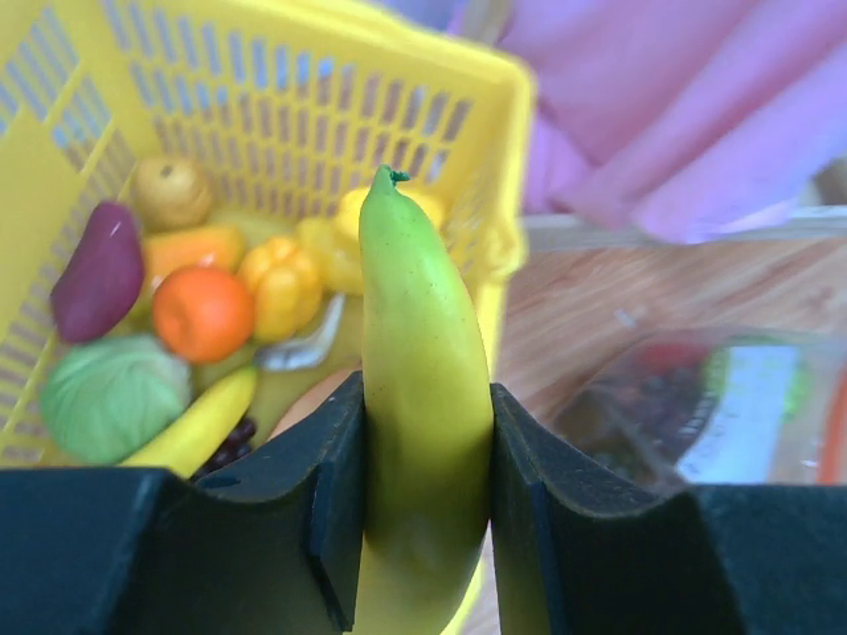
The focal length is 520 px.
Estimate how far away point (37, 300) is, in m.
0.357
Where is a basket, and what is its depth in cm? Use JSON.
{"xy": [293, 95], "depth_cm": 36.5}
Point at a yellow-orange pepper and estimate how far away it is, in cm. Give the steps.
Pixel: (281, 274)
Opposite edges: (269, 239), (294, 333)
Size in pixels = √((294 − 269)² + (333 − 239)²) = 97 px
Real size ≈ 8.0 cm
Distance from the camera = focal length × real size ÷ size in pixels = 520 × 8.0 ÷ 97 = 42.9 cm
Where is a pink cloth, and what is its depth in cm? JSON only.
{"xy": [690, 115], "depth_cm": 37.6}
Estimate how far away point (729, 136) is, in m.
0.334
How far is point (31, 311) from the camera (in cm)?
35.2
